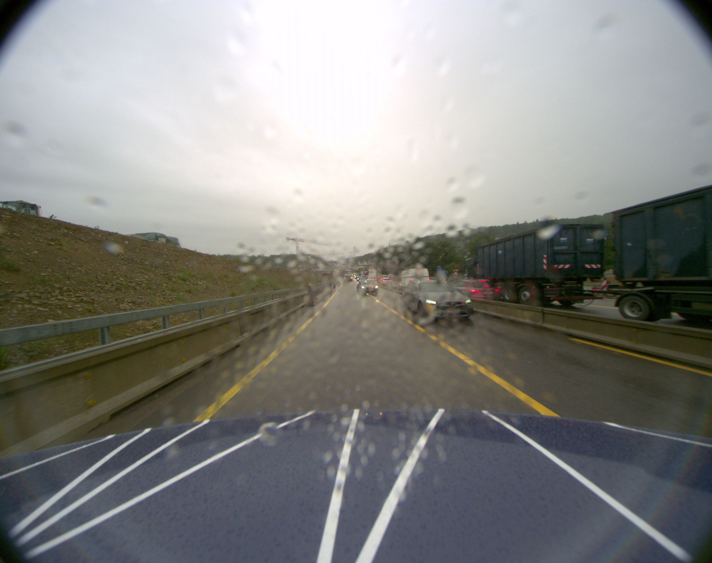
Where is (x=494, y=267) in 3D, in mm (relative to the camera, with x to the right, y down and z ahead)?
(8519, -1029, 15585)

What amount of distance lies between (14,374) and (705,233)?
1557 cm

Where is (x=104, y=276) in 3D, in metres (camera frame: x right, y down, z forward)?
(-10.46, -0.30, 10.35)

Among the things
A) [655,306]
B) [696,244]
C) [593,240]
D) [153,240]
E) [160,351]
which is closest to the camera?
[160,351]

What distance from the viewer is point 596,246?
10.3 meters

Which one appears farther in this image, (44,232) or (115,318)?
(44,232)

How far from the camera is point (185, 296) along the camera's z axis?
1285 centimetres

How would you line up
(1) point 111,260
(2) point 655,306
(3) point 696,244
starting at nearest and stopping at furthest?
(3) point 696,244 → (2) point 655,306 → (1) point 111,260

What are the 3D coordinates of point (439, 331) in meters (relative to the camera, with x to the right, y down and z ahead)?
(2.54, 1.45, 7.69)

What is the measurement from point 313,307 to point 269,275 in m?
23.1

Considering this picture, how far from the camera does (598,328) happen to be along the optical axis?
5534 mm

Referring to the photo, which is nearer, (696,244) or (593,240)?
(696,244)

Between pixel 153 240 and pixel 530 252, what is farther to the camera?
pixel 153 240

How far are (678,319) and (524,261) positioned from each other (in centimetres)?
637

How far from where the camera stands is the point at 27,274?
7906 mm

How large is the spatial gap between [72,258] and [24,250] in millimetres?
1419

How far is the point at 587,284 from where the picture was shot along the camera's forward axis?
1075 centimetres

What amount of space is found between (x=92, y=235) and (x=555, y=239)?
23.3 metres

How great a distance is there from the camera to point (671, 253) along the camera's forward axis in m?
7.00

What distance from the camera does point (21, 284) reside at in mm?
7360

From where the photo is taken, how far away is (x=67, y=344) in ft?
10.8

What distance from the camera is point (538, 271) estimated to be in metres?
12.0

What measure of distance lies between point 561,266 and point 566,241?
1.08 meters
